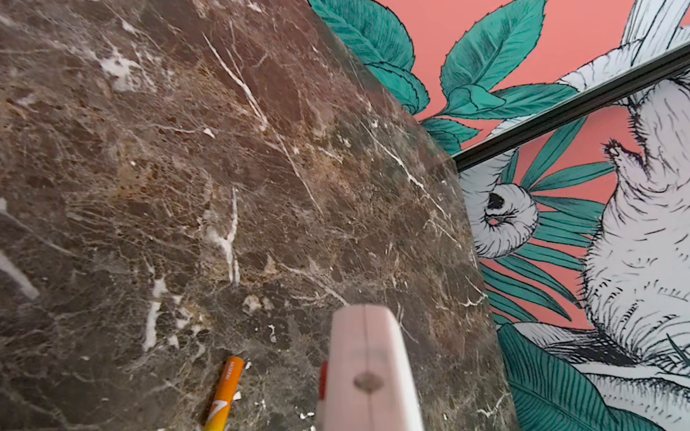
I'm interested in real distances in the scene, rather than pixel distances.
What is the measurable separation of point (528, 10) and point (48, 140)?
66.7 centimetres

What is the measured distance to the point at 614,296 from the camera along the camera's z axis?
2.314ft

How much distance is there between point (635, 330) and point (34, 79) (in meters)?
0.86

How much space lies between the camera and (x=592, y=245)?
29.61 inches

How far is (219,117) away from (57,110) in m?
0.11

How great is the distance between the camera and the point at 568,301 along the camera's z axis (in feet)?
2.46

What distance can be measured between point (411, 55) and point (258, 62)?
36.5 centimetres

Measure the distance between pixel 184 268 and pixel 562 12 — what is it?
2.259 feet

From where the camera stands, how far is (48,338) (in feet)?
0.58

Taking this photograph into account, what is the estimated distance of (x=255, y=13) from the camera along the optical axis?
0.41 metres

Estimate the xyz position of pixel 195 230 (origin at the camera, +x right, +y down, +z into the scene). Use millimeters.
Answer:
(-97, 10, 261)

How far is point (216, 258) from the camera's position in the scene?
26.6 centimetres

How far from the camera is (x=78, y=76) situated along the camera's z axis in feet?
0.77

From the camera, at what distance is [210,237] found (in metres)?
0.27

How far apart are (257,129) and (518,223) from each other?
2.237ft

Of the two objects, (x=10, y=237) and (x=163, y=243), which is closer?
(x=10, y=237)

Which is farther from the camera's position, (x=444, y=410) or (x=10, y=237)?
(x=444, y=410)

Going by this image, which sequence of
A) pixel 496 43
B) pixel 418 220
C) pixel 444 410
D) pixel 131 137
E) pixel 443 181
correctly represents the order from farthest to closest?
1. pixel 443 181
2. pixel 496 43
3. pixel 418 220
4. pixel 444 410
5. pixel 131 137

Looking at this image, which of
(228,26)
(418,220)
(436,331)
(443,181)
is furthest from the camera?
(443,181)

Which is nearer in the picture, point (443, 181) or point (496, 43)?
point (496, 43)

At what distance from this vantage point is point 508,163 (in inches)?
35.49

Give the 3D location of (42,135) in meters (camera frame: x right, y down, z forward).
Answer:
(-0.151, -0.036, 0.208)

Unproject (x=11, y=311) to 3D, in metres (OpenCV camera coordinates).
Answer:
(-0.141, 0.039, 0.170)
